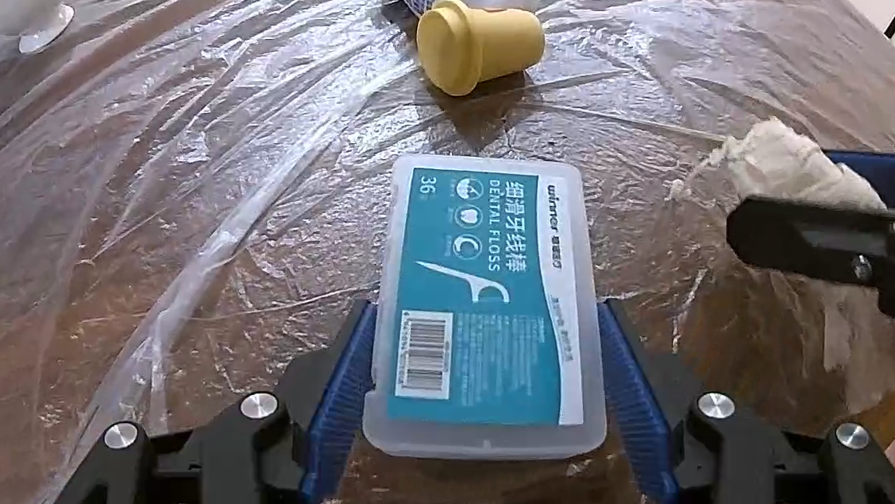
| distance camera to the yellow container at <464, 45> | 15.5 centimetres. |
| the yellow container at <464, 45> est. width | 2.8 centimetres. |
